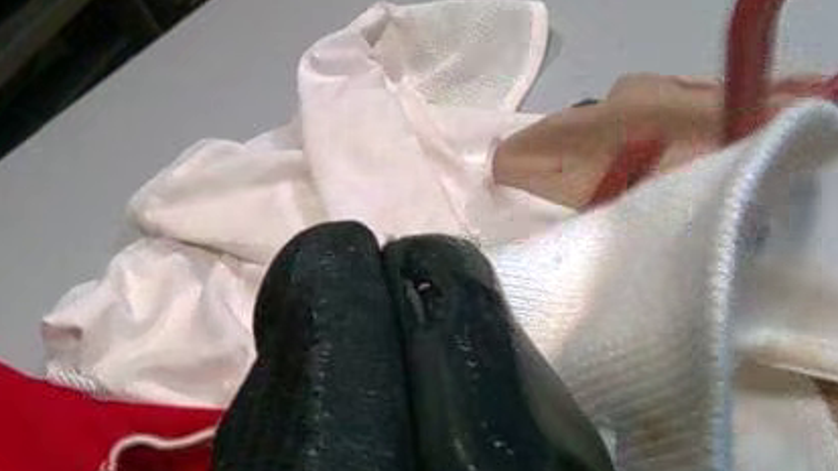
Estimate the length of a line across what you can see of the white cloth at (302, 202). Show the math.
Physical size ≈ 26.7 cm
Opposite edges: (45, 343), (535, 76)
Size in the image = √((535 - 45)² + (343 - 76)²) = 558 px
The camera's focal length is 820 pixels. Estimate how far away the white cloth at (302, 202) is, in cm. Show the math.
Distance from the camera = focal length · physical size / size in the image = 820 · 26.7 / 558 = 39.2 cm
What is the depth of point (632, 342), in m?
0.084
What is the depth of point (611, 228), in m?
0.097
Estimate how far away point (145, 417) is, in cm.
33.7
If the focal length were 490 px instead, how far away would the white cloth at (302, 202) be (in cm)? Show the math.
Distance from the camera = focal length · physical size / size in the image = 490 · 26.7 / 558 = 23.4 cm
